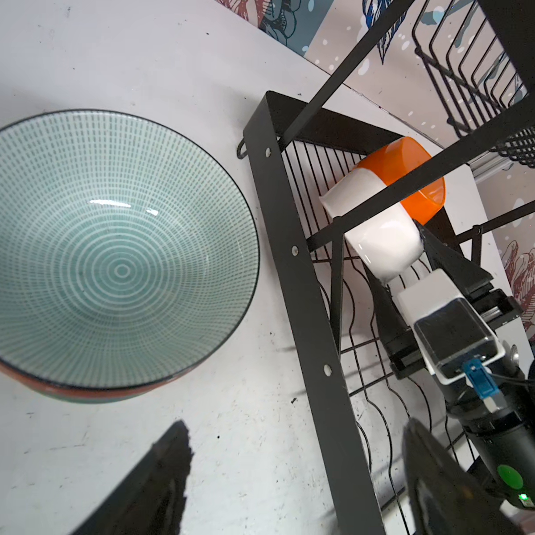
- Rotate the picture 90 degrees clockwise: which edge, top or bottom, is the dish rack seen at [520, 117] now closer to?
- Bottom
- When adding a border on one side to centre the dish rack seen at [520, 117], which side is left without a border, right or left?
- Left
